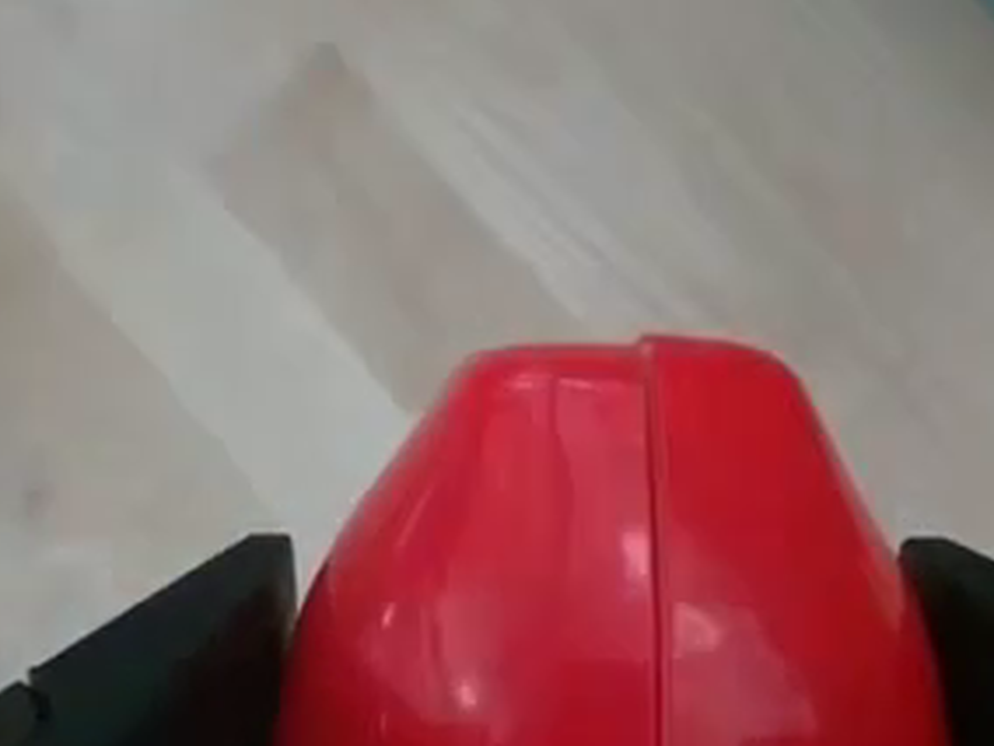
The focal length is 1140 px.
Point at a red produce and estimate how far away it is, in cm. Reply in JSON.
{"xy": [607, 681], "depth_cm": 7.9}
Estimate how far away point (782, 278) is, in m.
0.267
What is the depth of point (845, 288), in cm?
26.4
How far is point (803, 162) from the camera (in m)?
0.263
